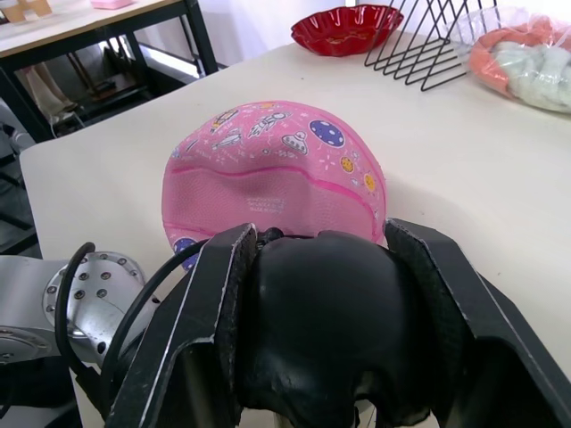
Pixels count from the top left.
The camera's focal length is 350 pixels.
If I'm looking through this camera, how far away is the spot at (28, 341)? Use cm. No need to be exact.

Close to 22 cm.

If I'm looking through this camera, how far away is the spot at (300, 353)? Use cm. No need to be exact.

Close to 6 cm.

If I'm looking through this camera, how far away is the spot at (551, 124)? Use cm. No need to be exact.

Close to 45 cm.

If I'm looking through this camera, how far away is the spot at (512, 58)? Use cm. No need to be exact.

Close to 48 cm.

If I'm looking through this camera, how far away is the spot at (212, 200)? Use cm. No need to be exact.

Close to 24 cm.

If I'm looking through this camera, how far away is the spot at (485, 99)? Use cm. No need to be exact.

Close to 51 cm.

